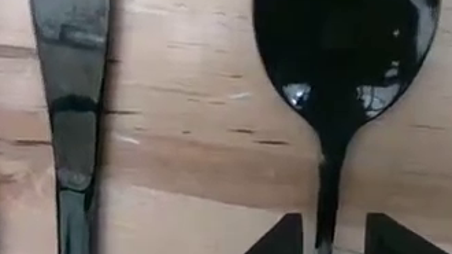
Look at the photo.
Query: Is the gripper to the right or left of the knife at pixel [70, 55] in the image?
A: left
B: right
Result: B
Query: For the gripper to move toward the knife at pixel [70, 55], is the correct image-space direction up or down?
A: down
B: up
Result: B
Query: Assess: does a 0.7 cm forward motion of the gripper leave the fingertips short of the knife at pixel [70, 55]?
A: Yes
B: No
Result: A
